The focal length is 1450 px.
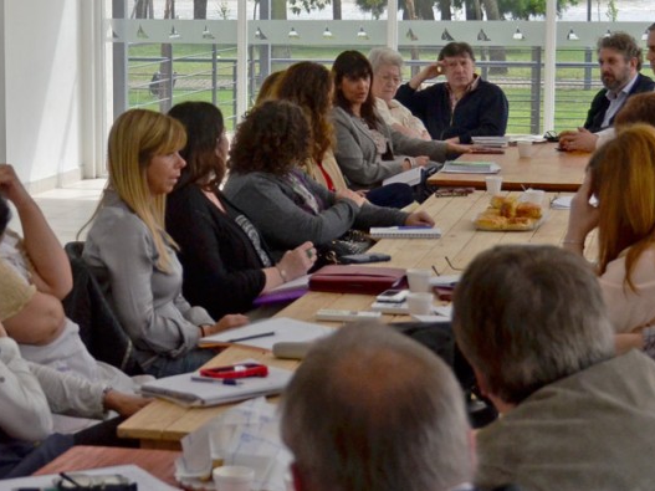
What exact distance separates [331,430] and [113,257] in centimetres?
300

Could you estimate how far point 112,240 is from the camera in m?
4.48

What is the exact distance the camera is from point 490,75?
40.4 ft

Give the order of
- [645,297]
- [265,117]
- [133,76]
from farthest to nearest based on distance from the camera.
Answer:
[133,76], [265,117], [645,297]

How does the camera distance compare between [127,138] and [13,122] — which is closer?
[127,138]

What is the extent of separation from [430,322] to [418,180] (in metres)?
4.30

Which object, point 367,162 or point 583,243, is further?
point 367,162

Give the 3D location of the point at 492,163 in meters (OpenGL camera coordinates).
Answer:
(0.91, 0.45, -7.97)

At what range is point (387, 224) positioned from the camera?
629 cm

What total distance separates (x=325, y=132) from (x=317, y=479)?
5297 mm

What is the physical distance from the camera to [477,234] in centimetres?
575

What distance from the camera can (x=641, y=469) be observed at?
217 cm

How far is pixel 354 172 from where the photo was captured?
7.76 m

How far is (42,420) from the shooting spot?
11.2 feet

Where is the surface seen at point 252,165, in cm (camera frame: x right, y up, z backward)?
(-30, 31, -573)

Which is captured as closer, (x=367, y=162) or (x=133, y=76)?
(x=367, y=162)

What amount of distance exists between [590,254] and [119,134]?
1.75 metres

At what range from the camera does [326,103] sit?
674cm

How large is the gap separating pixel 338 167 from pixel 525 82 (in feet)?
17.1

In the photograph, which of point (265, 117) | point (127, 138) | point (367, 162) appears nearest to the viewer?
point (127, 138)

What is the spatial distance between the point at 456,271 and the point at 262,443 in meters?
2.19

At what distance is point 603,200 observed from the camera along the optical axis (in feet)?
12.3

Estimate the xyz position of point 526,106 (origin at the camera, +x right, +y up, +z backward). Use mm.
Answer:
(1691, 1184, -12304)
